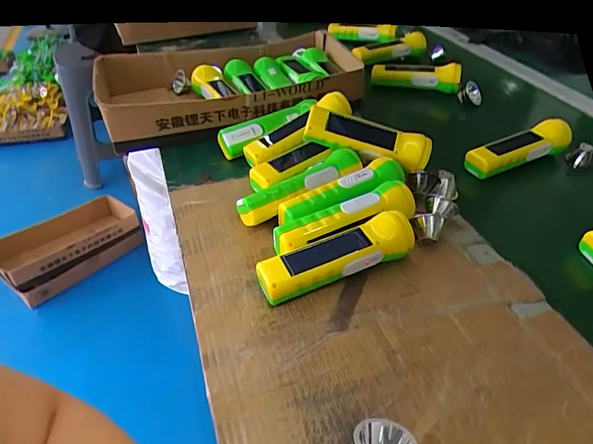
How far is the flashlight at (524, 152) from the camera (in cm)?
63.2
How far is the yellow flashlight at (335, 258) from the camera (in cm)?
44.2
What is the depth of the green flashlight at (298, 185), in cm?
52.9
